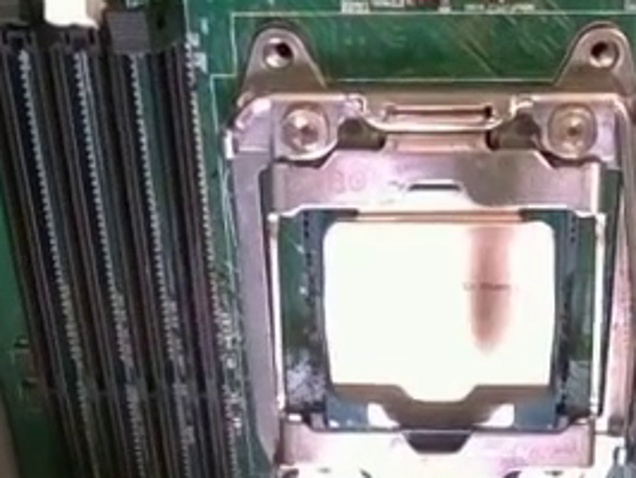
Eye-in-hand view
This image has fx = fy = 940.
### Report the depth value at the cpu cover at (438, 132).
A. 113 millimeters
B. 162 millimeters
B

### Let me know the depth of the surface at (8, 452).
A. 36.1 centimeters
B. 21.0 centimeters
B

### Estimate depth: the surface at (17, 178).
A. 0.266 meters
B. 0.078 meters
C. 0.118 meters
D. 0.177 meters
D

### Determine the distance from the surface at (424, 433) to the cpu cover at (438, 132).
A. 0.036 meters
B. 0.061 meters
B

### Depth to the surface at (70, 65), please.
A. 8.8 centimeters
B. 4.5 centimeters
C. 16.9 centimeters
C

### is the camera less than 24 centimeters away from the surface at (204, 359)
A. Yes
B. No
A

